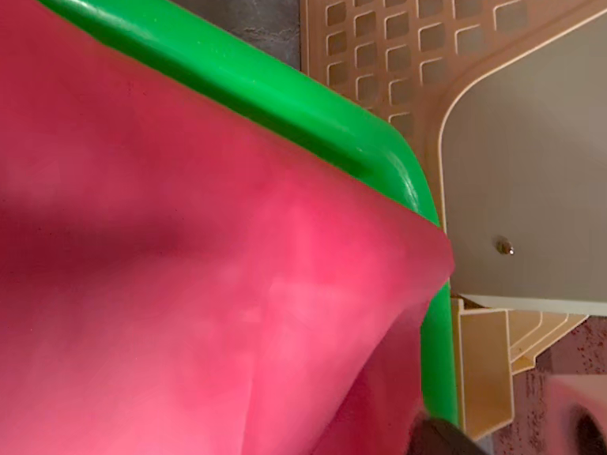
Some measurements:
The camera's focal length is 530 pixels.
viewer distance to the spot at x=133, y=48: 13.9 cm.
foreground pick, the spot at x=301, y=217 vs the spot at x=460, y=150: The spot at x=301, y=217.
which nearer the spot at x=602, y=427 or the spot at x=461, y=222: The spot at x=602, y=427.
